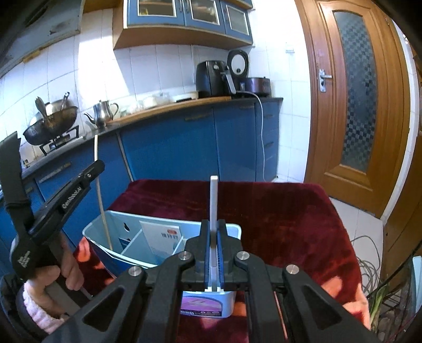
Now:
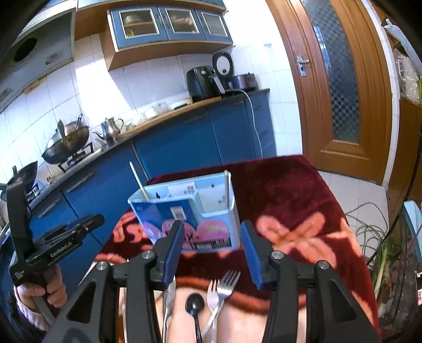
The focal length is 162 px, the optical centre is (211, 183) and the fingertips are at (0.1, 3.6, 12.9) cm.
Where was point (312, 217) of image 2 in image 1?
[328, 283]
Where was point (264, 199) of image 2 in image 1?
[272, 247]
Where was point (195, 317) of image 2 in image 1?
out of view
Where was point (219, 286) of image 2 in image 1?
out of view
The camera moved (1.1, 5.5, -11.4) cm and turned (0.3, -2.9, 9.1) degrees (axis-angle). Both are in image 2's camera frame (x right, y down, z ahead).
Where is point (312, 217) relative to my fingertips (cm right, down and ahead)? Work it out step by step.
Match in image 1: (328, 283)
Lens distortion: too large to triangulate
Depth by eye ≈ 26.6 cm
Right of the camera ≈ 19.7 cm
Down from the camera ≈ 6.7 cm
From the fingertips = (right, down, depth) − fingertips = (19.7, 6.7, 26.6) − (0.1, 3.6, 12.9) = (19.6, 3.1, 13.7) cm
If I closed now, would that point be between the fingertips? no
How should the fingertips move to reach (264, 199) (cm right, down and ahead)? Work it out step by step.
Match in image 1: (272, 247)
Lens distortion: too large to triangulate
Depth by eye ≈ 34.8 cm
Right of the camera ≈ 11.9 cm
Down from the camera ≈ 3.7 cm
From the fingertips = (right, down, depth) − fingertips = (11.9, 3.7, 34.8) − (0.1, 3.6, 12.9) = (11.8, 0.1, 21.9) cm
If I closed now, would that point be between the fingertips? no
